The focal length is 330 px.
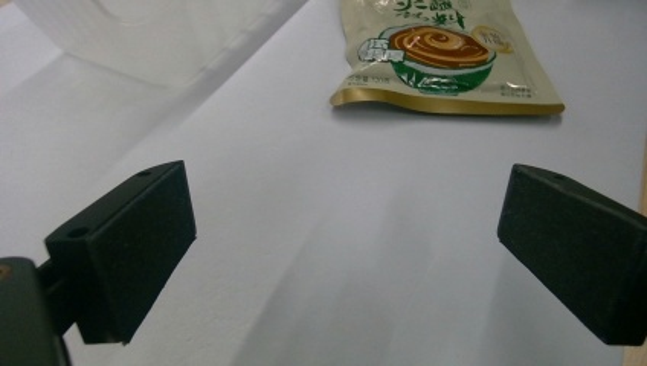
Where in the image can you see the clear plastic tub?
(154, 37)

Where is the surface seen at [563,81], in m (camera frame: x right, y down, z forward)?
(0.145, -0.062, 0.199)

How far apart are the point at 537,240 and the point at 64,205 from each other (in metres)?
0.212

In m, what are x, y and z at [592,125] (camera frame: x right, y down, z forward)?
(0.146, -0.031, 0.179)

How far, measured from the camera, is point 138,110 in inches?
8.35

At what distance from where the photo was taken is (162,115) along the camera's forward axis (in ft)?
0.681

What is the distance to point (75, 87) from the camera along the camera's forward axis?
0.231 meters

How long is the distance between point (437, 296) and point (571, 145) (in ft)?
0.371

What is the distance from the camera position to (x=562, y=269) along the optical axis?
0.250 feet

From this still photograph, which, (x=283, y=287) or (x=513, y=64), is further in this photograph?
(x=513, y=64)

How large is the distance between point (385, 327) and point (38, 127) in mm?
240

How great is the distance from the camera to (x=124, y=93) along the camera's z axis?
0.222 m

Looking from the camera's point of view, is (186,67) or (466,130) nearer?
(466,130)

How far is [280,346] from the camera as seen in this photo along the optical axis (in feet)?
0.418

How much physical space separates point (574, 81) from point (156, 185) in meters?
0.234

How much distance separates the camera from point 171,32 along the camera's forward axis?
0.193 metres

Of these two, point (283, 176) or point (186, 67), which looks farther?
point (186, 67)

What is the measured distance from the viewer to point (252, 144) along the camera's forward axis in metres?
0.188

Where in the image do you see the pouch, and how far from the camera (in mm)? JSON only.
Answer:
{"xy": [444, 57], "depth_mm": 192}
